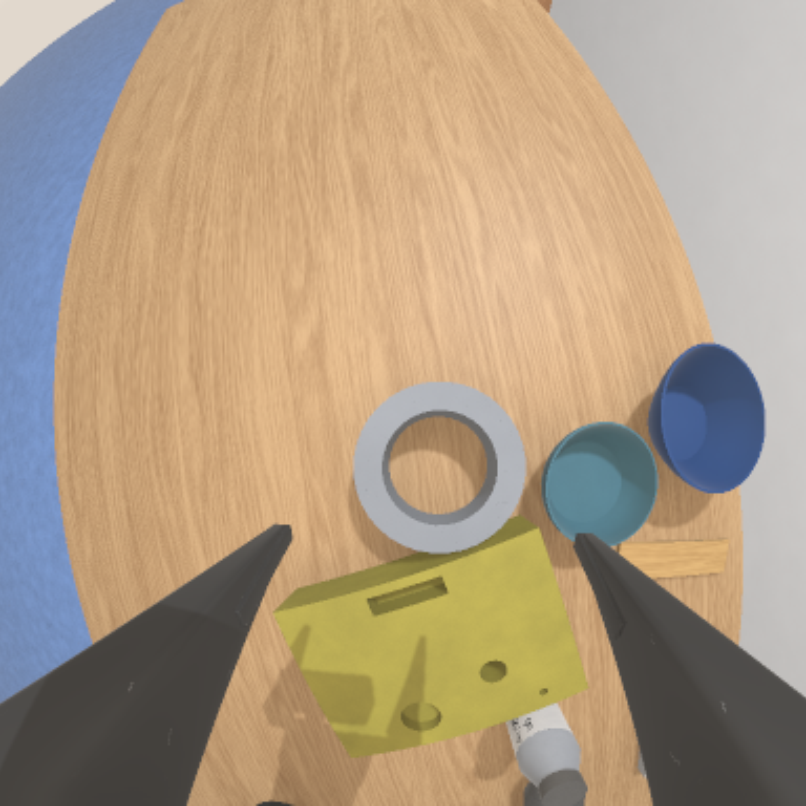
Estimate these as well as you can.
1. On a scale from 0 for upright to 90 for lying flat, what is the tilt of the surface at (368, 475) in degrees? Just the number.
90
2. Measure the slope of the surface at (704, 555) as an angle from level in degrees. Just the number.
0
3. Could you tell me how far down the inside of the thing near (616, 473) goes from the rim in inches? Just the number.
1.4
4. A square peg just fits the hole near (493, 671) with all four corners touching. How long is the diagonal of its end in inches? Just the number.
0.8
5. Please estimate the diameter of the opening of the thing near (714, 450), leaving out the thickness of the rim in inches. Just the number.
4.4
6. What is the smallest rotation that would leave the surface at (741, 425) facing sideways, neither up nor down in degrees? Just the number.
22
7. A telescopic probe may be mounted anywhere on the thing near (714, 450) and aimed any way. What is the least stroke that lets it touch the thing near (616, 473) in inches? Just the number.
0.3
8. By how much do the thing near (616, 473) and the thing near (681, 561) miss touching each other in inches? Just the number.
1.0
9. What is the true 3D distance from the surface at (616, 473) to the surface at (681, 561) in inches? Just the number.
4.4
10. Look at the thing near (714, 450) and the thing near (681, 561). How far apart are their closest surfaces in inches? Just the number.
2.4
